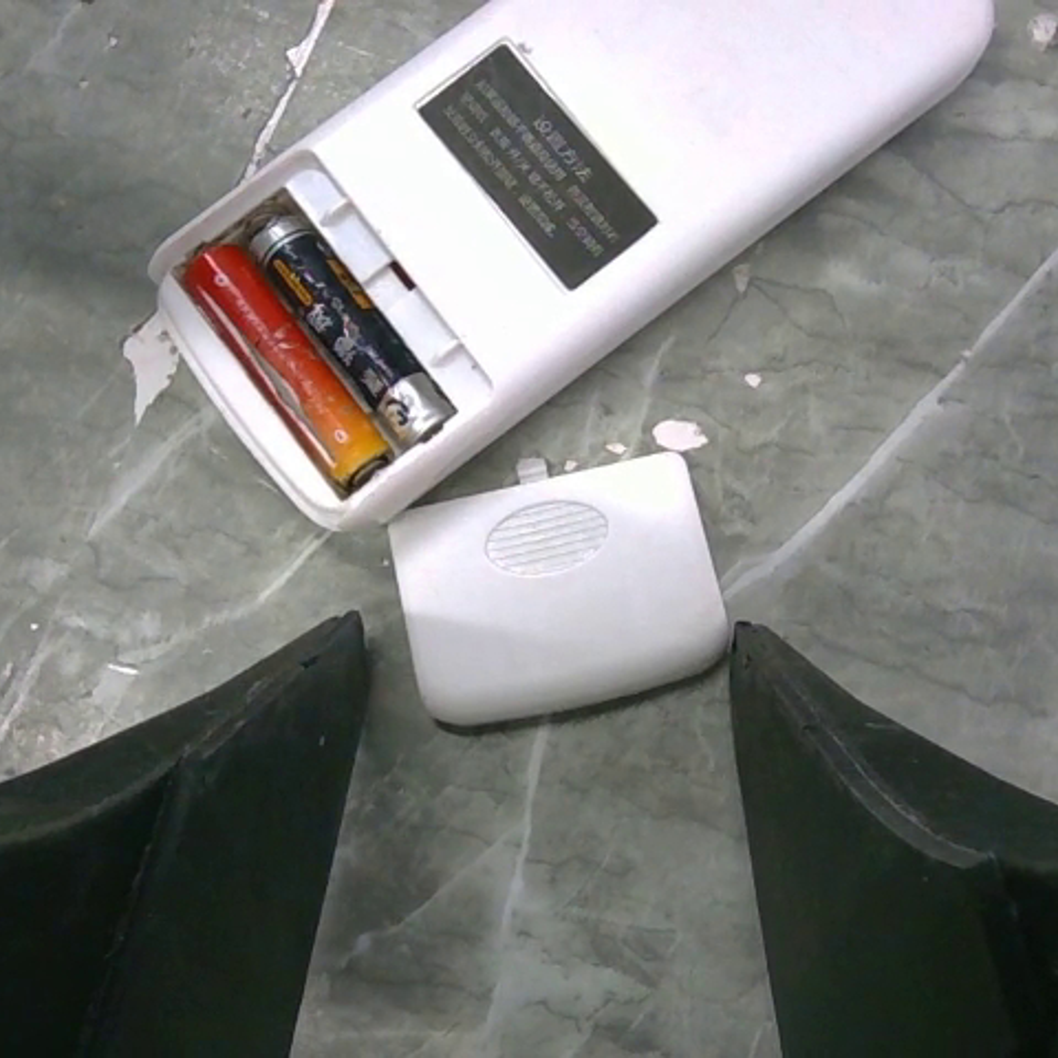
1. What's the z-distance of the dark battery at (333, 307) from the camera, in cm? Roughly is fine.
14 cm
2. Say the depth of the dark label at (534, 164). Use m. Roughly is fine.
0.14 m
